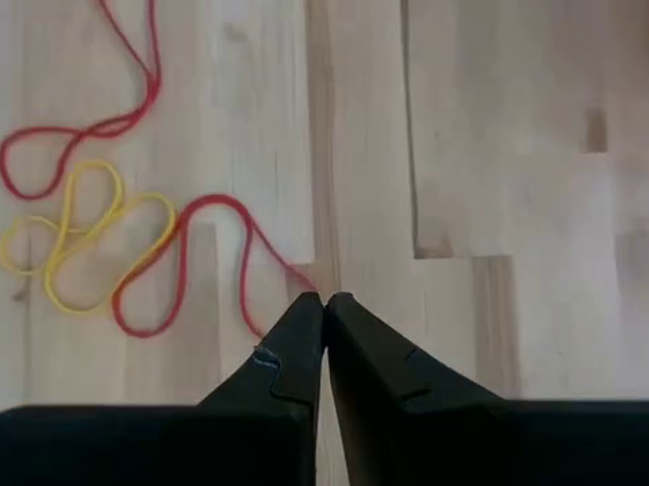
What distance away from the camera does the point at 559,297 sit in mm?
200

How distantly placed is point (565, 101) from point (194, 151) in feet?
0.550

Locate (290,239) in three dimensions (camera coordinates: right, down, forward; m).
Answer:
(-0.016, -0.002, 0.197)

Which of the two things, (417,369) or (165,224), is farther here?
(165,224)

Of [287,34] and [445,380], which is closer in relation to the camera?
[445,380]

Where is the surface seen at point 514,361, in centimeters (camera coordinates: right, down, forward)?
(8.2, 5.1, 19.8)

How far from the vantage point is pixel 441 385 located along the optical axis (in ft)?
0.215

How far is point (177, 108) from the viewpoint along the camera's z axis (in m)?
0.196

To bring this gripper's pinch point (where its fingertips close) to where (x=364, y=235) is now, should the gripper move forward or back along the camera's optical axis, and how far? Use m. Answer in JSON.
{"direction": "forward", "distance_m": 0.088}

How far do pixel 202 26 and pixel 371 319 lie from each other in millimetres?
171

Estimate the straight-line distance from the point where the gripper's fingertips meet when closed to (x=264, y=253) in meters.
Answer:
0.092

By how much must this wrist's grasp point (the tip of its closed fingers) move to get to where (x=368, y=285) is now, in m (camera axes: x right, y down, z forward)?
(0.017, 0.001, 0.087)

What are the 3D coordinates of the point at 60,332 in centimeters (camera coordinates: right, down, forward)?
(-12.1, 4.1, 19.1)

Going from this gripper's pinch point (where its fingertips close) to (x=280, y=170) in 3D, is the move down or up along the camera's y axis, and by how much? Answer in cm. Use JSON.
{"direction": "up", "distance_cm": 5.0}

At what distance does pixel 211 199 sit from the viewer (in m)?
0.194

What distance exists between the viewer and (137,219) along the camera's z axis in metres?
0.194

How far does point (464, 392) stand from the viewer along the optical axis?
0.064 metres

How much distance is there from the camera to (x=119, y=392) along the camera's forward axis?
19.1cm

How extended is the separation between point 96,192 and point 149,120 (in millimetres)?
41

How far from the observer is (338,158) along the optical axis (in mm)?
199

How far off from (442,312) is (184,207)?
0.407 feet

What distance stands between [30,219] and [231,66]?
11.7 centimetres

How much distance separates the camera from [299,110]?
199 mm

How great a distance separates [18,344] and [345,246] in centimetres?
15.6

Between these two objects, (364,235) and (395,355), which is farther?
(364,235)
